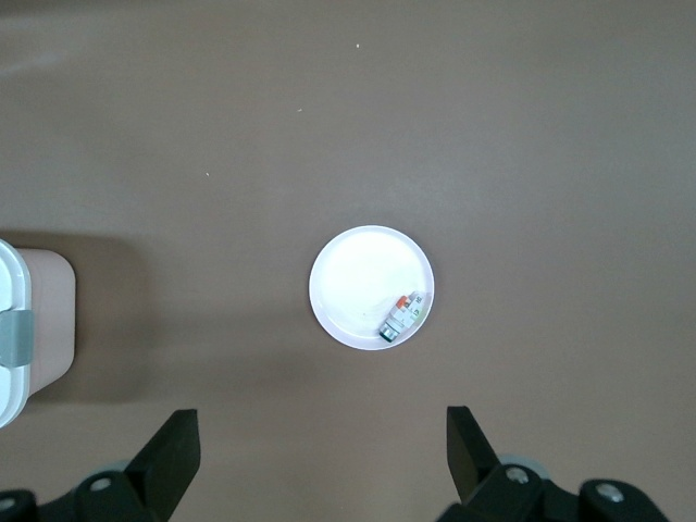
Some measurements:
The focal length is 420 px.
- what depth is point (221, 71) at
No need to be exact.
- about 622 millimeters
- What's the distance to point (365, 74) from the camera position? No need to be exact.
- about 625 millimeters
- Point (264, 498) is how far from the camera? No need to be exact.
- about 650 millimeters
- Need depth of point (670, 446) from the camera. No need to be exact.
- about 655 millimeters
